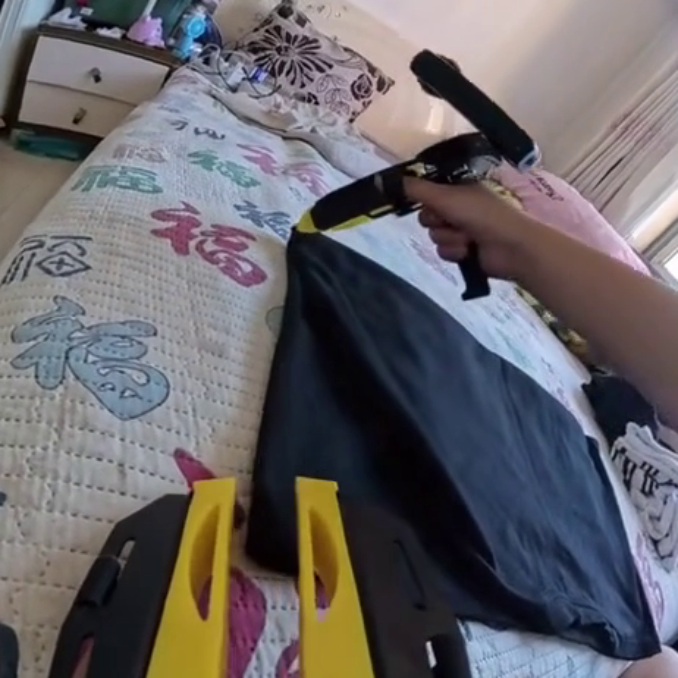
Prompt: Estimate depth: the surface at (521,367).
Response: About 74.8 centimetres

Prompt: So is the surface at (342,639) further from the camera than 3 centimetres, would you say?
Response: Yep

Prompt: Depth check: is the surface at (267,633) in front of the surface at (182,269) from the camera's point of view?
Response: Yep

